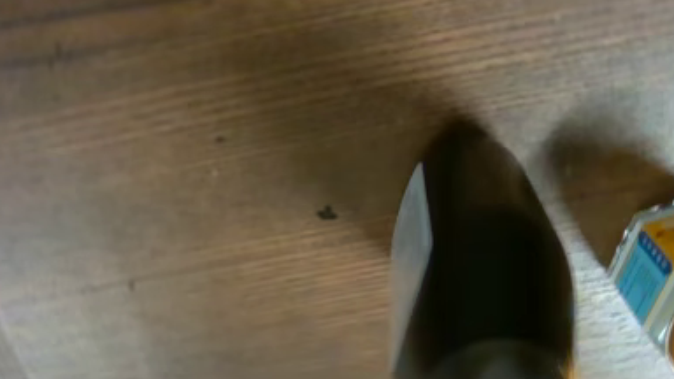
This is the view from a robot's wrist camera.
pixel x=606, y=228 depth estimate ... 17.1 cm
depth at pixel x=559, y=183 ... 16.5 cm
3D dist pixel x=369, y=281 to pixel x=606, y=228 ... 7.7 cm
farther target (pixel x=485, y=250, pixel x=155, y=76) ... pixel x=155, y=76
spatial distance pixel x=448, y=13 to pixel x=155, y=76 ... 7.8 cm
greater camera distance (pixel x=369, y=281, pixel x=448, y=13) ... pixel x=369, y=281
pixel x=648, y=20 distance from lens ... 14.5 cm
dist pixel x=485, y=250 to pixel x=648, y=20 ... 8.6 cm
